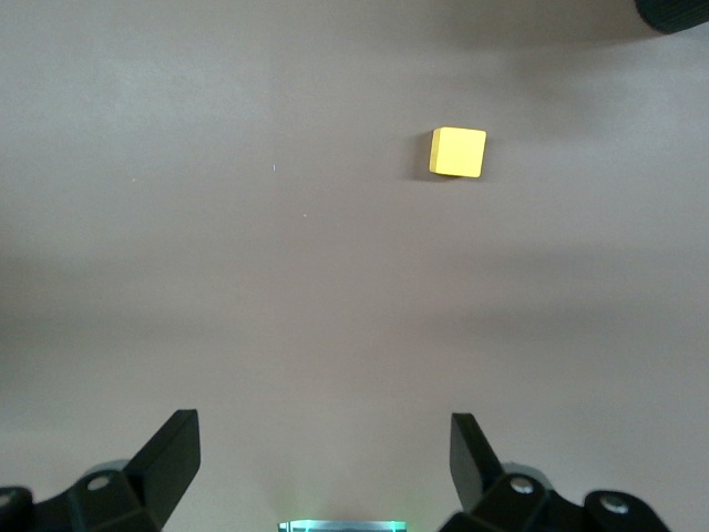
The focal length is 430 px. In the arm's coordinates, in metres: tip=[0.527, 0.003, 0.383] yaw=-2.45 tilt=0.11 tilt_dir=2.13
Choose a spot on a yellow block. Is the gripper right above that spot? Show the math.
Yellow block: pixel (456, 149)
Where the gripper would land: (349, 245)
Offset right in the image ≈ 0.116 m
Offset up in the image ≈ 0.114 m
Image right, in the arm's axes = (cos(yaw), sin(yaw)) = (cos(-2.45), sin(-2.45)) = (-0.770, -0.638)
Image up, in the arm's axes = (-sin(yaw), cos(yaw)) = (0.638, -0.770)
Move = offset right * image right + offset up * image up = 0.116 * (-0.770, -0.638) + 0.114 * (0.638, -0.770) = (-0.017, -0.162) m
Target = tip + move = (0.527, 0.003) + (-0.017, -0.162) = (0.510, -0.159) m
Length of the move = sqrt((-0.017)^2 + (-0.162)^2) = 0.163 m
Lined up (within 0.02 m)? 0.163 >= 0.02, so no
